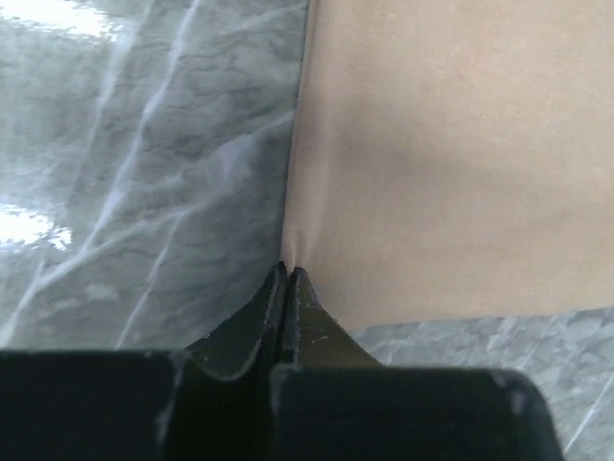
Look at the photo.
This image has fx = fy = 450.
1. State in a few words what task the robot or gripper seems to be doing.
Handling or folding a cloth
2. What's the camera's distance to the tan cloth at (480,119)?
I'd estimate 16 cm.
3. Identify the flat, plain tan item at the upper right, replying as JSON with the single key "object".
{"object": "cloth"}
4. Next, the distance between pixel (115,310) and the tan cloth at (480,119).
It comes to 14 cm.
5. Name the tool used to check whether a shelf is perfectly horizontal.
A spirit level
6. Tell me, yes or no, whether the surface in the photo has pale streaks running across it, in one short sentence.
Yes, the grey surface has pale streaks across it.
